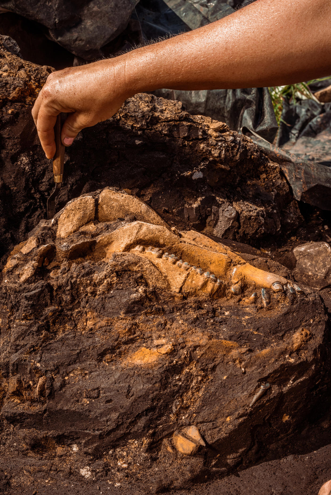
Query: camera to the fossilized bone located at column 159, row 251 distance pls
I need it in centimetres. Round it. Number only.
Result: 51
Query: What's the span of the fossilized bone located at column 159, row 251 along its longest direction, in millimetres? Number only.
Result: 285
